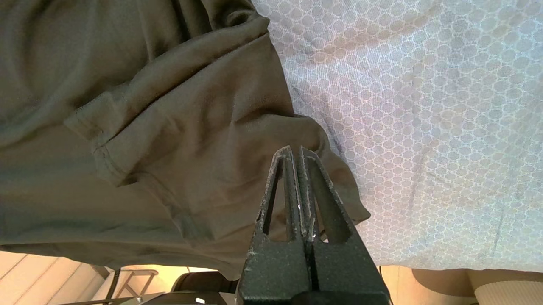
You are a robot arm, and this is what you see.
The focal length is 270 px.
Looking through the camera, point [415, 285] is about 44.0 in away.
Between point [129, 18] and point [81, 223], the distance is 9.4 in.
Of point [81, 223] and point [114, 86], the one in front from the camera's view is point [114, 86].
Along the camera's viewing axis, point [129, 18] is 6.6 in out.
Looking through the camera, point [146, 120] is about 7.4 in away.
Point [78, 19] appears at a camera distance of 7.1 in.
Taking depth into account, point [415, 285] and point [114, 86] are 51.7 in apart.
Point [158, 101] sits 7.0 in from the camera.
